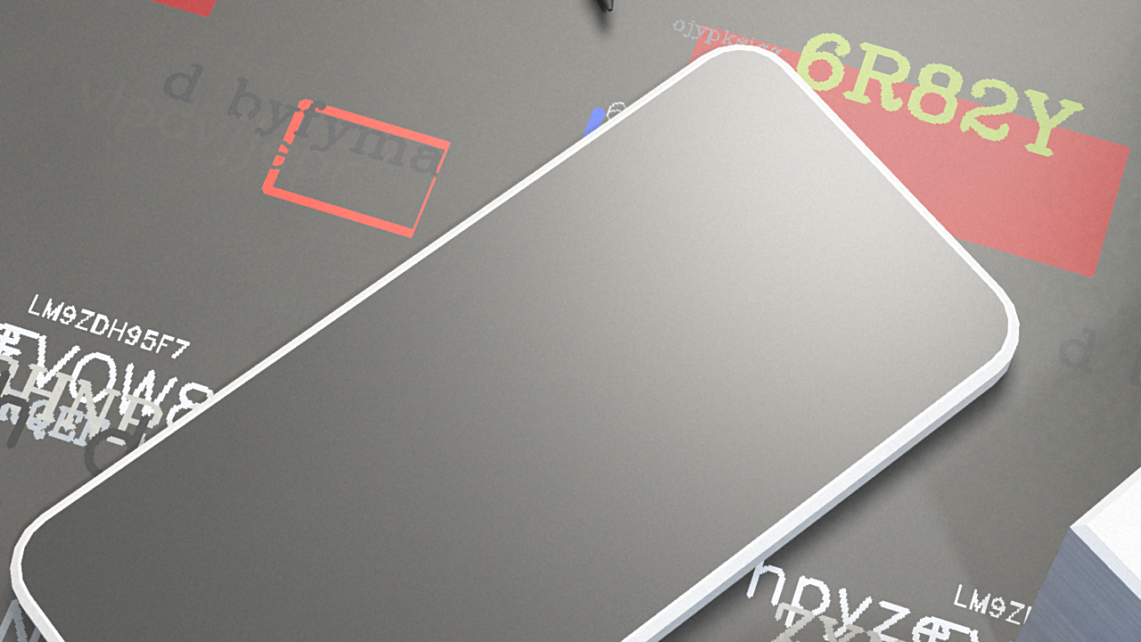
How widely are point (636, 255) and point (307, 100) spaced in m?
0.067

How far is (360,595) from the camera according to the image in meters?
0.410

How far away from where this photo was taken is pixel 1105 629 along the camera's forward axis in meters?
0.370

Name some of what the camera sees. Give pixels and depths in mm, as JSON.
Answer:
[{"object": "phone", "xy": [555, 400], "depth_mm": 424}]

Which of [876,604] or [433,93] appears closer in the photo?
[876,604]

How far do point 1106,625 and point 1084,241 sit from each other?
0.095 meters

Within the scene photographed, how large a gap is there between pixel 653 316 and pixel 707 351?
0.035ft

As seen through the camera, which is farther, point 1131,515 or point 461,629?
point 461,629

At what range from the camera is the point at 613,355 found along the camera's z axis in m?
0.427

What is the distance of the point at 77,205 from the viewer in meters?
0.449

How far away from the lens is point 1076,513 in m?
0.423

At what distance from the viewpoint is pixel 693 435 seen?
0.421 m

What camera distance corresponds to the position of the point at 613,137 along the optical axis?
17.48 inches

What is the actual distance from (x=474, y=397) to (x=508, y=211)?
0.034 metres

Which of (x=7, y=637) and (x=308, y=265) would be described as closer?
(x=7, y=637)

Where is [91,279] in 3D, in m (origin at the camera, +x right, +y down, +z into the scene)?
(-0.081, -0.007, 0.443)

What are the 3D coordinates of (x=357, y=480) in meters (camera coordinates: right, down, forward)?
(-0.034, 0.026, 0.418)

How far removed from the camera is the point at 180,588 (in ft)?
1.348
